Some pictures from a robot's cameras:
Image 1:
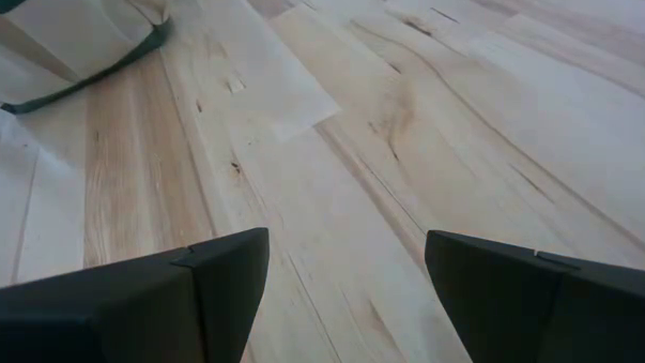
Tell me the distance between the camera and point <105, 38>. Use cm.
Around 30.1 cm.
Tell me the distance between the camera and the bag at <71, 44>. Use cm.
Around 29.3 cm.
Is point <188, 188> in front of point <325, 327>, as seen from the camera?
No.
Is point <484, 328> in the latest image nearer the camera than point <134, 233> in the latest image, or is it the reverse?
Point <484, 328> in the latest image.
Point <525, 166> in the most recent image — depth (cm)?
Around 16.0 cm.
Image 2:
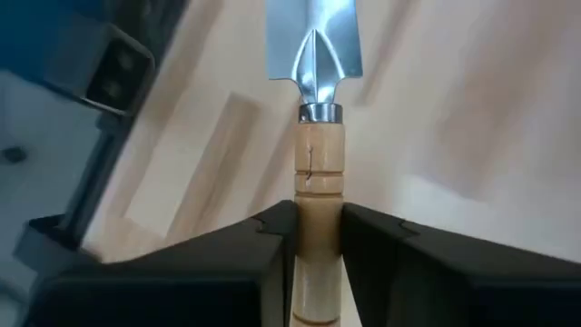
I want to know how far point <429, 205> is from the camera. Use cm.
Around 18.8 cm.
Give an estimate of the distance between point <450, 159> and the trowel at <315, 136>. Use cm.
Around 13.2 cm.
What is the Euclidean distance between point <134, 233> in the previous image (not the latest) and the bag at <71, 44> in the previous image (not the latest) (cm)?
Around 20.6 cm.
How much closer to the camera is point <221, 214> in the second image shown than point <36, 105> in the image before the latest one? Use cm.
12.8 cm.
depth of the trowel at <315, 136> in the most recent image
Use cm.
Around 9.5 cm.
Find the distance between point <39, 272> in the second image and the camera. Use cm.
Around 20.1 cm.
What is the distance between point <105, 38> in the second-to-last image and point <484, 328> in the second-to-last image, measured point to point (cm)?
Around 35.6 cm.
